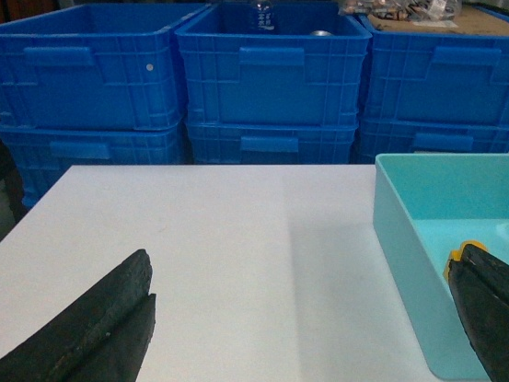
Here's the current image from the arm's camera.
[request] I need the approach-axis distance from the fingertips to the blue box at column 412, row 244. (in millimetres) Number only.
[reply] 184
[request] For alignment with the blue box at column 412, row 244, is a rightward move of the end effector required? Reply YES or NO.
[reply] YES.
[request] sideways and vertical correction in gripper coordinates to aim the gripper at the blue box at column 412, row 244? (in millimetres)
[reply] 120 right, 162 down
